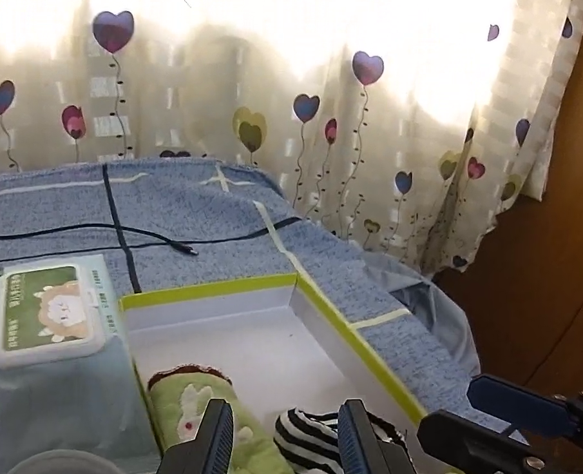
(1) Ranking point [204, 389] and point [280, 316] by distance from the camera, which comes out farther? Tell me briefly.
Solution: It's point [280, 316].
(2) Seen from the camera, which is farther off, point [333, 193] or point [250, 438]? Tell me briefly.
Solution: Point [333, 193] is further away.
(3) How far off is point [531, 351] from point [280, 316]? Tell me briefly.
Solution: 0.828 m
